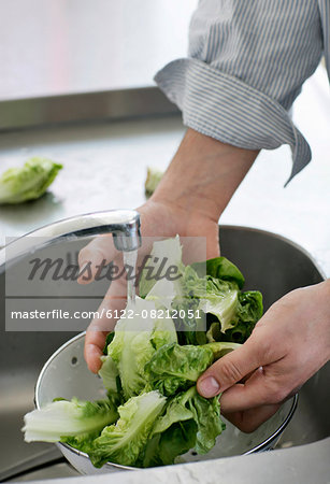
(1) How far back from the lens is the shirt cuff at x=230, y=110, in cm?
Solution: 96.9 cm
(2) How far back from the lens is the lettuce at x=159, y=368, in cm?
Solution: 75.6 cm
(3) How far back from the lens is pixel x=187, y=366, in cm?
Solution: 76.0 cm
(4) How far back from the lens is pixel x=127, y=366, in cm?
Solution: 78.6 cm
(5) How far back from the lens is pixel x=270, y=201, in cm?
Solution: 105.7 cm
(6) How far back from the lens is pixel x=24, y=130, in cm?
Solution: 125.2 cm
